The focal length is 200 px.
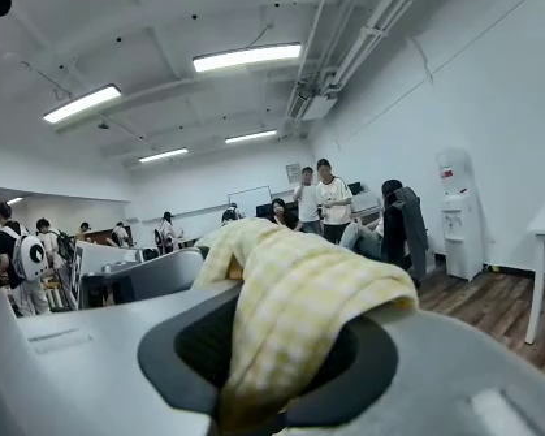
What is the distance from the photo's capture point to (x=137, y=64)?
6.370ft

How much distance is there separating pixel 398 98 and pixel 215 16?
98.82 inches

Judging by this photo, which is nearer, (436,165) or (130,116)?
(436,165)

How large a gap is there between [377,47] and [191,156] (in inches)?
194.67

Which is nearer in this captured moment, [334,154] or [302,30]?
[302,30]

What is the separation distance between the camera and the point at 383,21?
3.947 ft

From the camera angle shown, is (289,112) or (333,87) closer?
(333,87)

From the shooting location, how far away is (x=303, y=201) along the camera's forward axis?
3316mm

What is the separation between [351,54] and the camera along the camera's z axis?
1.723 metres

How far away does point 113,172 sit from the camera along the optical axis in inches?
168.31

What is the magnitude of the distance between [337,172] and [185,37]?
3.821 metres

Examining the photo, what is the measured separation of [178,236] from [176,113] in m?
3.165

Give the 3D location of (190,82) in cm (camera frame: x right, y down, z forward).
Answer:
(-135.1, -214.2, 257.3)

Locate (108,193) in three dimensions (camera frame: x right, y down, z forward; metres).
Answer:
(-4.131, -0.470, 4.113)

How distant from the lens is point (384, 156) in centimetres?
259.7

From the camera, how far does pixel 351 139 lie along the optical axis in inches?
130.25

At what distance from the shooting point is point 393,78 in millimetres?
1876
